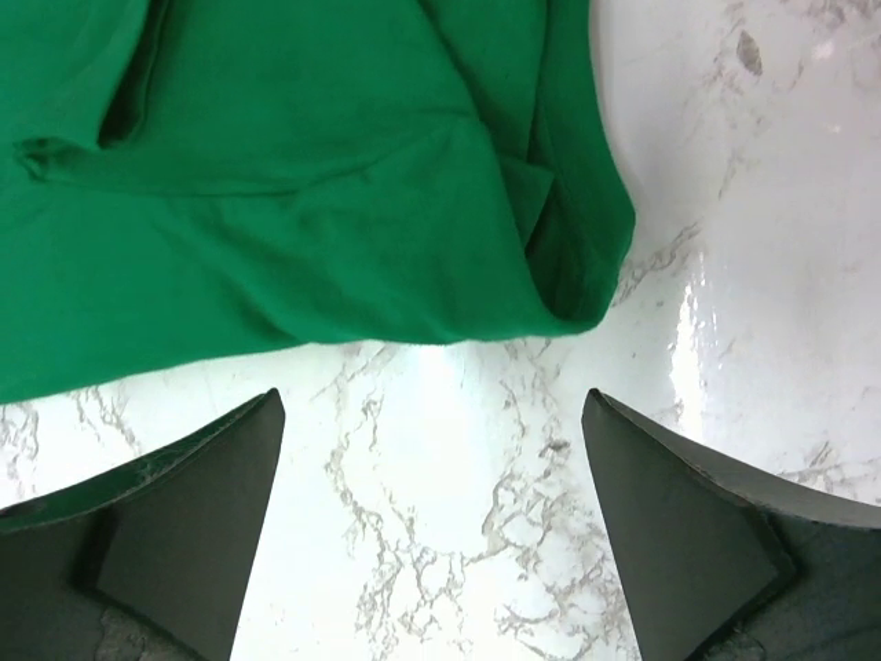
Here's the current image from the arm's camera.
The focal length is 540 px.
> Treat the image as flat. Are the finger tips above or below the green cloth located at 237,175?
below
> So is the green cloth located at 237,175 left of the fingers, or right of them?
left
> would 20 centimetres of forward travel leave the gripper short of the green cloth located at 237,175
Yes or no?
no
